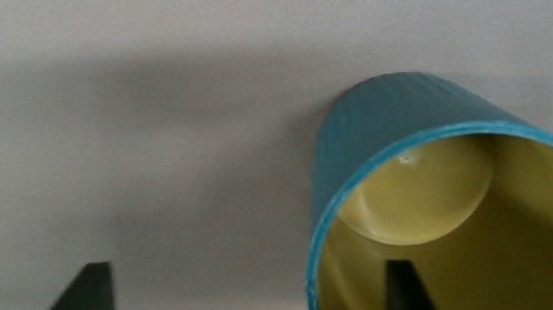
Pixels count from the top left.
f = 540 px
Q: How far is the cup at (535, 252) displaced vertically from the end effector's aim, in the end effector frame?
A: Up: 4 mm
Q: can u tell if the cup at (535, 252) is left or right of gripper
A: Right
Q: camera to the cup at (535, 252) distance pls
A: Around 171 mm
